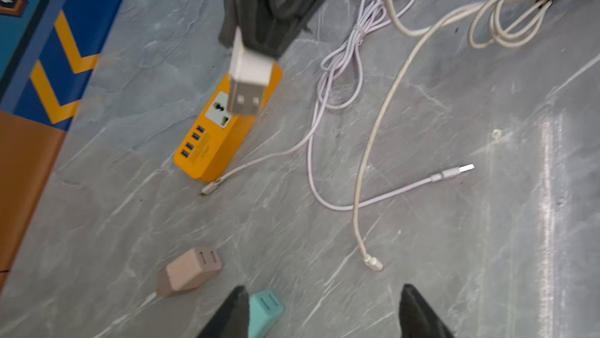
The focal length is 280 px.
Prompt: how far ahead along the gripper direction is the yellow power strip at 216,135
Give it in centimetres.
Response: Approximately 22.4 cm.

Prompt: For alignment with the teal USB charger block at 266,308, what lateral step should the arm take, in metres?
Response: Left by 0.053 m.

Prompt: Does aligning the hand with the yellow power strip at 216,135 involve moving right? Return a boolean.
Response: False

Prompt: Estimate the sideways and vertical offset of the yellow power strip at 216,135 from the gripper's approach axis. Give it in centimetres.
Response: Left by 12.4 cm, down by 4.9 cm.

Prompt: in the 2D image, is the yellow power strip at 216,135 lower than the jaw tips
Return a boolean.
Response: False.

